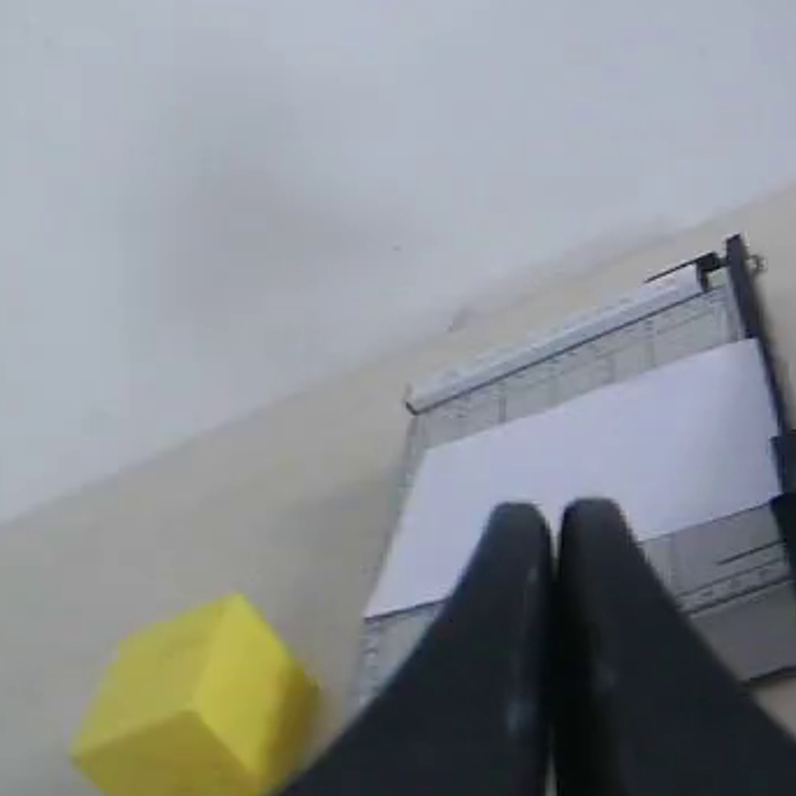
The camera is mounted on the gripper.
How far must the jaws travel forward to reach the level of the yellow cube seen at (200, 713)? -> 24.1 centimeters
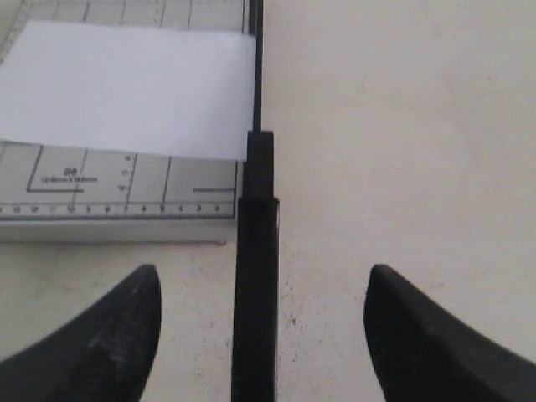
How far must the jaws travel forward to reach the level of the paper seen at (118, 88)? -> 17.9 centimeters
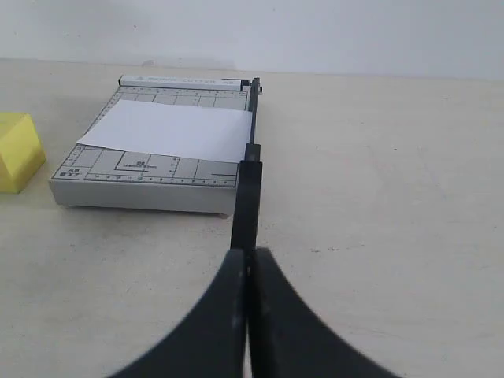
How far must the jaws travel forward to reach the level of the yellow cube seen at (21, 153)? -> 28.7 centimeters
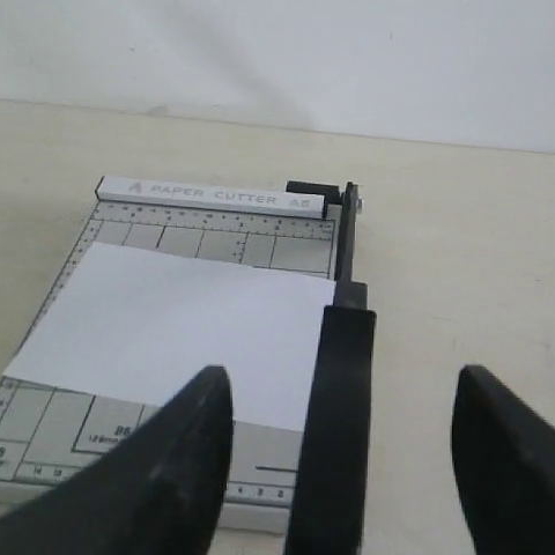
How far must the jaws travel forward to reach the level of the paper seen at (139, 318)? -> 21.2 centimeters
